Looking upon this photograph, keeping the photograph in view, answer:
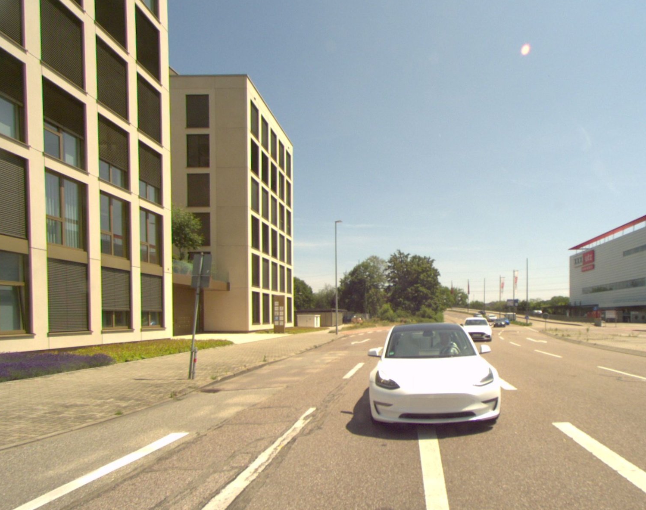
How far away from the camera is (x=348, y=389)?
8960 mm

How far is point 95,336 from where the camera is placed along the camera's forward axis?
19.7 meters

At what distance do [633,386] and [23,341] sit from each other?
1982cm

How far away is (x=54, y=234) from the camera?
62.5ft

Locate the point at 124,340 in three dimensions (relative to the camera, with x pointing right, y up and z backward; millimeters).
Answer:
(-9506, -4412, -21348)

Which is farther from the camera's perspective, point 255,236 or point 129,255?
point 255,236

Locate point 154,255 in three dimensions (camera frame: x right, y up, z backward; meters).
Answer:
(-9.42, -0.29, -25.79)

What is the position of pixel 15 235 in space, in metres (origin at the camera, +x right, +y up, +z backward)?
(-10.74, 0.42, -17.05)

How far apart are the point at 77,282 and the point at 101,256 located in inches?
78.1

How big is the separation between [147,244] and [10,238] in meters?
7.64

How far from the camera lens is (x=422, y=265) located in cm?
7539

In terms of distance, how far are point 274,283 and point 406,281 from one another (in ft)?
129

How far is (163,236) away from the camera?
2545 centimetres

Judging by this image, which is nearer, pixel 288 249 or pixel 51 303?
pixel 51 303

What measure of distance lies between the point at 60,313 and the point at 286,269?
30.6m

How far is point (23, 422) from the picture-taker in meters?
7.71

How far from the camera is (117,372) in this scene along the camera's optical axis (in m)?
13.5

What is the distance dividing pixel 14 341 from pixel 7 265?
283 centimetres

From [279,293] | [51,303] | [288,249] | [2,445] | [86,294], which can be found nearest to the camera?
[2,445]

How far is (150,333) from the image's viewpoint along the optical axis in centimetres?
2331

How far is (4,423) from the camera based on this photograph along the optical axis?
772 cm

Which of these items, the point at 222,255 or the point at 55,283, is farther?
the point at 222,255

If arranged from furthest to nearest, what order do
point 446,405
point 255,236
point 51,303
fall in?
1. point 255,236
2. point 51,303
3. point 446,405
